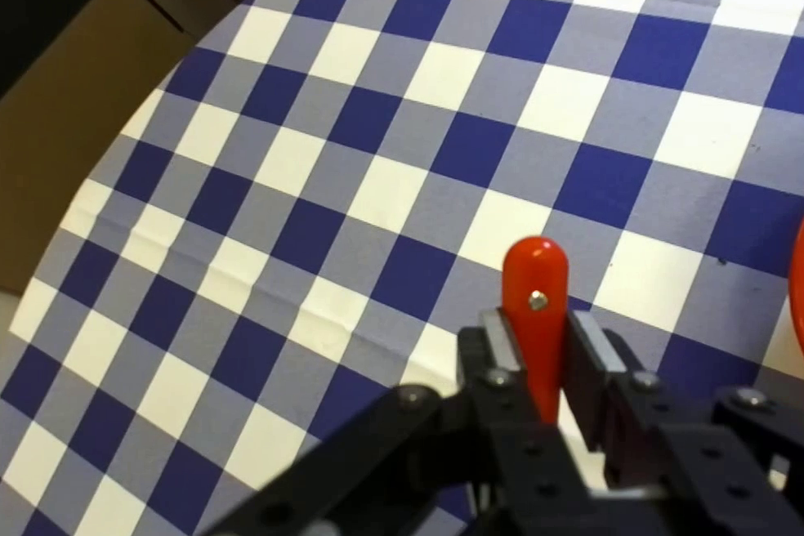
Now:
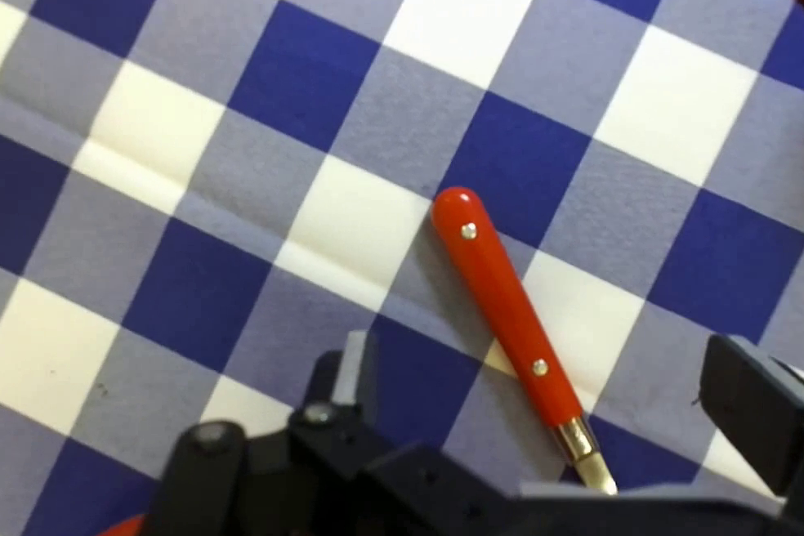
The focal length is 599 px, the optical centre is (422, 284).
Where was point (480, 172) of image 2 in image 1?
out of view
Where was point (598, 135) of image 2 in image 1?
out of view
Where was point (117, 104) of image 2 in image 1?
out of view
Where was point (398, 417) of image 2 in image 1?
out of view
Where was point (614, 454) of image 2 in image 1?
out of view
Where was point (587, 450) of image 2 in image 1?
out of view
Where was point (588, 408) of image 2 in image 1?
out of view
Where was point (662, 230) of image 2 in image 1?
out of view
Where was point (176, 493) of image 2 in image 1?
on the gripper
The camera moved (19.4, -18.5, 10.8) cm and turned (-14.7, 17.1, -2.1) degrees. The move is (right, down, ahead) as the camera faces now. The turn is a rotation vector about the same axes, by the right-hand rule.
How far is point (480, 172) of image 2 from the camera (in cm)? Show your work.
Same point in image 1: out of view, so can't triangulate
Depth by eye ≈ 20.8 cm
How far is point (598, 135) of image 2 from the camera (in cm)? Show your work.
Same point in image 1: out of view, so can't triangulate
Depth by eye ≈ 20.6 cm
